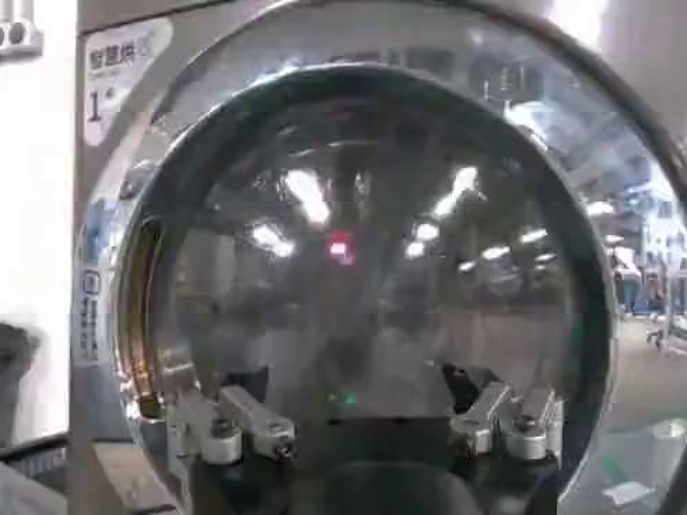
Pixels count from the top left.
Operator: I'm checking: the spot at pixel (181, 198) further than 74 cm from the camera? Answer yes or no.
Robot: No.
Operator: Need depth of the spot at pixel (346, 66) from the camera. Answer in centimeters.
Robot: Somewhere near 43.1 cm.
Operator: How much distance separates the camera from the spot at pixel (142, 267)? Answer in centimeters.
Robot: Around 49.7 cm.
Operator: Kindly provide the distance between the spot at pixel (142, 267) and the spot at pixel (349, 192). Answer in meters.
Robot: About 0.237 m apart.
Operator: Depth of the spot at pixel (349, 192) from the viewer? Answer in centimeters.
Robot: The depth is 47.3 cm.
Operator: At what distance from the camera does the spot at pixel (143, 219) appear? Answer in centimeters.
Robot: Roughly 48.0 cm.
